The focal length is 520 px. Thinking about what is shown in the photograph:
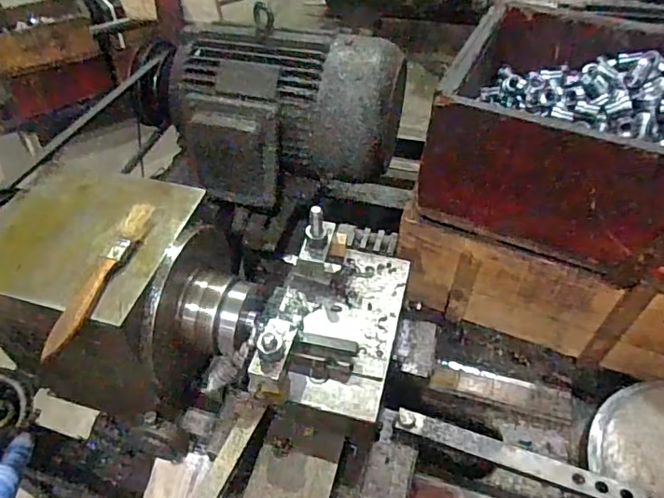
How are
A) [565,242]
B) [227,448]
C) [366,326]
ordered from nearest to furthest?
[227,448]
[366,326]
[565,242]

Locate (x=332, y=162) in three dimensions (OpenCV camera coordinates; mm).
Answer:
(0, -111, 674)

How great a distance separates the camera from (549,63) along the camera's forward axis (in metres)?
0.661

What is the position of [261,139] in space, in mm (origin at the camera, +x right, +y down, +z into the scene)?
(-85, -132, 626)

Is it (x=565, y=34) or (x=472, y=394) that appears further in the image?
(x=565, y=34)

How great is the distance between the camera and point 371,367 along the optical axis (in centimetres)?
46.1

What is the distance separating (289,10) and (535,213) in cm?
107.4

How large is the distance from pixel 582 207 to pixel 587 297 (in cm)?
12.7

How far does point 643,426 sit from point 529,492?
11.6 centimetres

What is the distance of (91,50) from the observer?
205.1 centimetres

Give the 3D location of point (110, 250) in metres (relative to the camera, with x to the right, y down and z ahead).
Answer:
(-0.177, 0.001, 0.406)

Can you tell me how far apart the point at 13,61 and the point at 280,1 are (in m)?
1.159

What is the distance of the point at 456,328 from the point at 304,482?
351 millimetres

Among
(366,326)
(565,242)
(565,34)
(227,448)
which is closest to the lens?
(227,448)

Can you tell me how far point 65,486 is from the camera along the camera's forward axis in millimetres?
611

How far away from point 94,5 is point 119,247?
197.7cm

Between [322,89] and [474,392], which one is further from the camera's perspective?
[322,89]

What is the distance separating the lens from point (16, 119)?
2.003m

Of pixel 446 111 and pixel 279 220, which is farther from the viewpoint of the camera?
pixel 279 220

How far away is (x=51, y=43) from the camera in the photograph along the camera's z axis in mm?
1974

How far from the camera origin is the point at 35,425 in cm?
59.5

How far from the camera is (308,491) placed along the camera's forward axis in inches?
16.96

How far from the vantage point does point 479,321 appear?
711 millimetres
